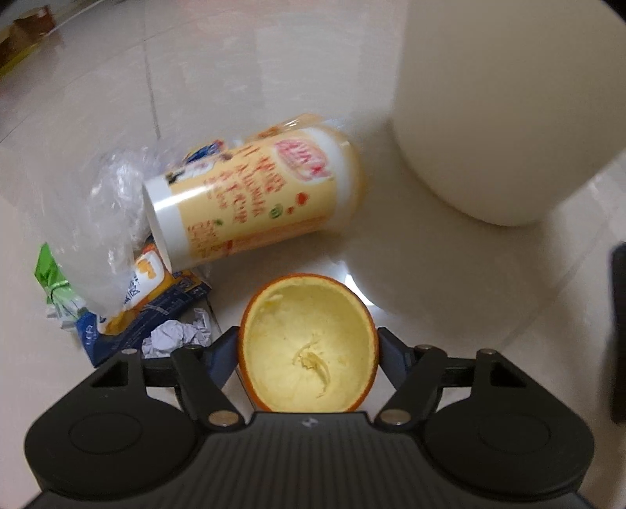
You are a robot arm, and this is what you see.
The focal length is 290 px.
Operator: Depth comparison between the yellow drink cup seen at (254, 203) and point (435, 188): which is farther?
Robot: Point (435, 188), by depth.
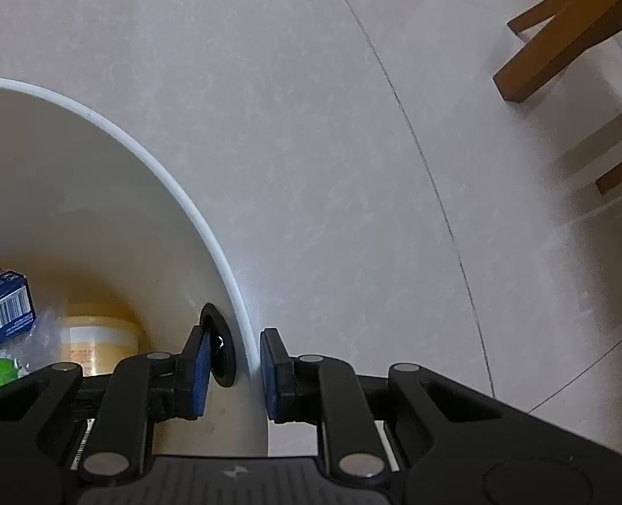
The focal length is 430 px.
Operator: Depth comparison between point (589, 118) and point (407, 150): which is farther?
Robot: Point (589, 118), by depth.
